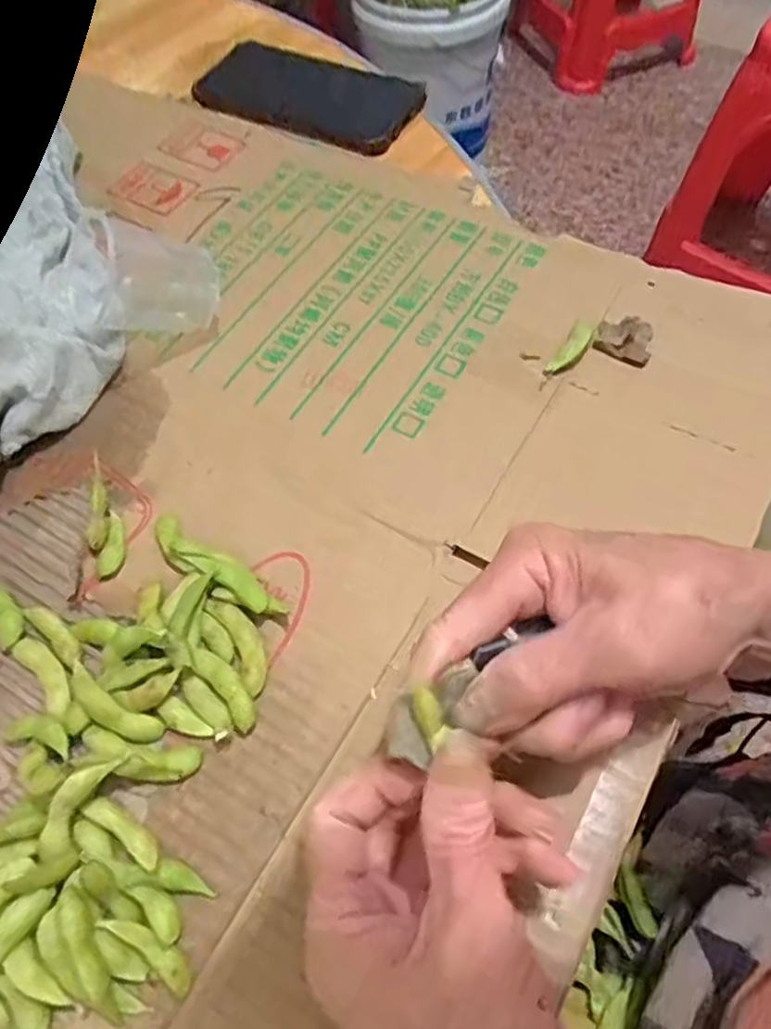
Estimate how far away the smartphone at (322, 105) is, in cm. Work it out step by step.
Edges: (206, 72), (409, 123)
Physical span across the view: about 15.6 cm
Apparent span = sqrt((409 - 206)^2 + (123 - 72)^2) = 209 px
Focal length: about 730 px
Depth = focal length * physical span / apparent span = 730 * 15.6 / 209 = 54.5 cm
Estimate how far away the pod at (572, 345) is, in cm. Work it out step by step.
Edges: (584, 322), (546, 376)
Physical span across the view: about 3.7 cm
Apparent span = sqrt((584 - 546)^2 + (376 - 322)^2) = 66 px
Depth = focal length * physical span / apparent span = 730 * 3.7 / 66 = 40.9 cm
